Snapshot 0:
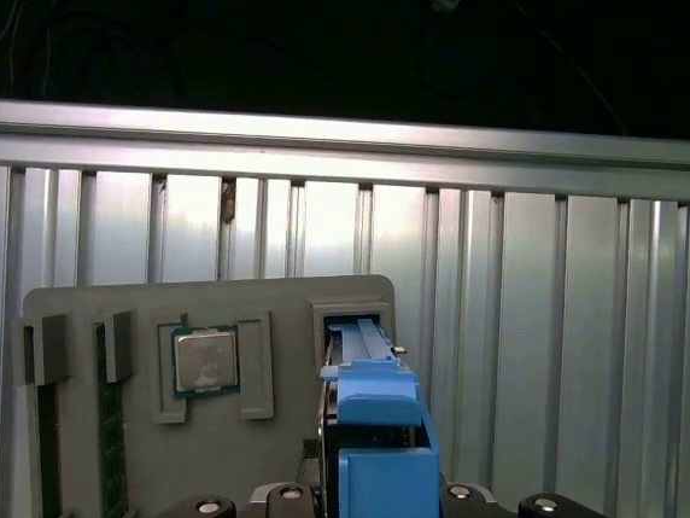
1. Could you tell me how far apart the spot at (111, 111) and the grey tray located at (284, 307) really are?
Roughly 149 mm.
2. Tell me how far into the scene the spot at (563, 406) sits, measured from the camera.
Roughly 286 mm.
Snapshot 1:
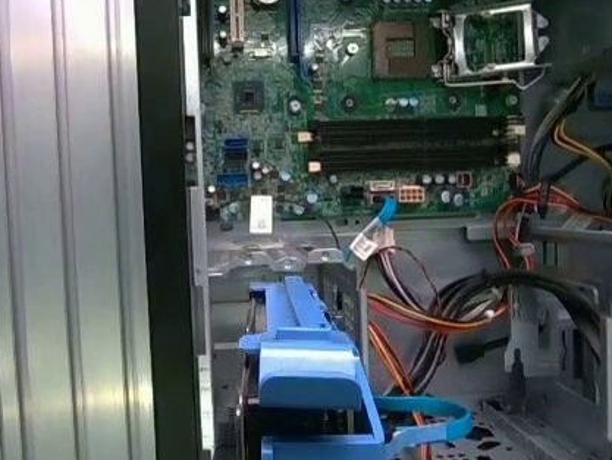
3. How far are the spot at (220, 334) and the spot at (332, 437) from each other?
Roughly 328 mm.
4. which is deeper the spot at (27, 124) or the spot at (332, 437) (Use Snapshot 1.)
The spot at (27, 124).
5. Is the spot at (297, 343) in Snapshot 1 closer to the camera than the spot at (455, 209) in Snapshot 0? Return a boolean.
True
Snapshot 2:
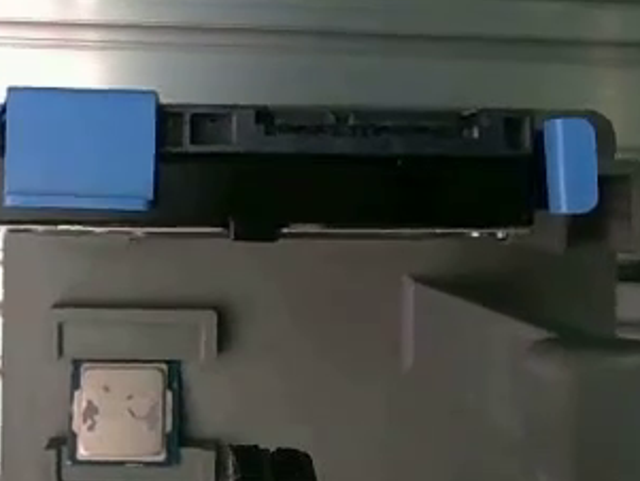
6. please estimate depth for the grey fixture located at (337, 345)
Roughly 305 mm.
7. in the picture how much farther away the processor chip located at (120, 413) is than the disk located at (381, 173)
Roughly 133 mm.
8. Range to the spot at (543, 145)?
Roughly 153 mm.
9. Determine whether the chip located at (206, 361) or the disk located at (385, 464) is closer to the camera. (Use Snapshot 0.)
The disk.
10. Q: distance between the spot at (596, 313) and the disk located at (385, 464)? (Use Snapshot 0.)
Roughly 233 mm.
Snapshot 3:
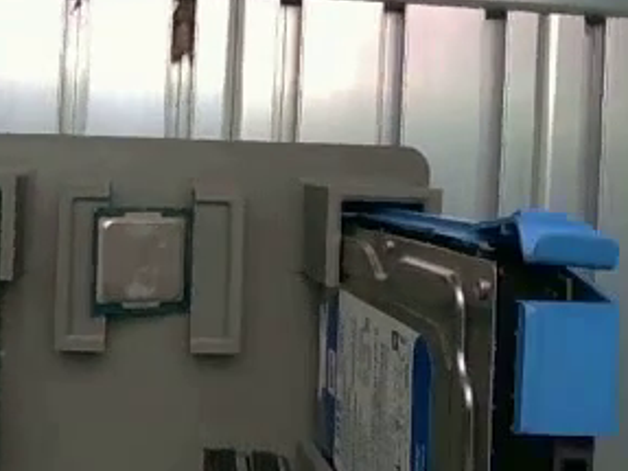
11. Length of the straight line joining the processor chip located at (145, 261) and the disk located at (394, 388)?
Roughly 110 mm.
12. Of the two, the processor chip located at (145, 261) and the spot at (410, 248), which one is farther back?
The processor chip located at (145, 261).
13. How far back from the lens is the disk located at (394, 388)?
Roughly 237 mm.
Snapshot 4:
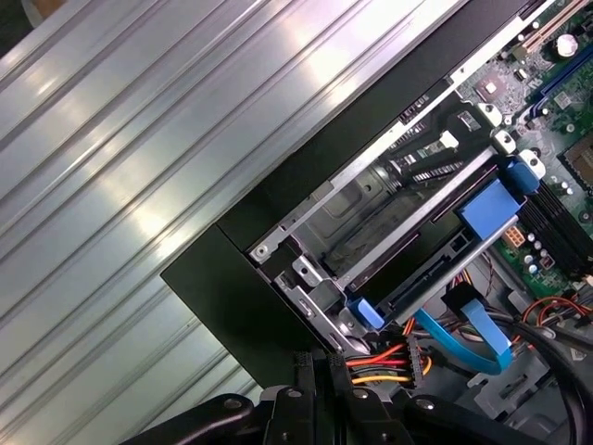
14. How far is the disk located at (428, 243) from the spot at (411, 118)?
Roughly 64 mm.
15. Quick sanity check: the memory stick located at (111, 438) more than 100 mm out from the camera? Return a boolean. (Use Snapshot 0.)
True
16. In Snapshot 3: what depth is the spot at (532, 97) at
Roughly 347 mm.
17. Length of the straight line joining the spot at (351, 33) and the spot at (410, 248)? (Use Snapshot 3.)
Roughly 128 mm.
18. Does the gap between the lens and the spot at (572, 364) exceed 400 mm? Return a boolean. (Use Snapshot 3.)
False
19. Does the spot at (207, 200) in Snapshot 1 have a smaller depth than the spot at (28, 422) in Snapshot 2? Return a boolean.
False
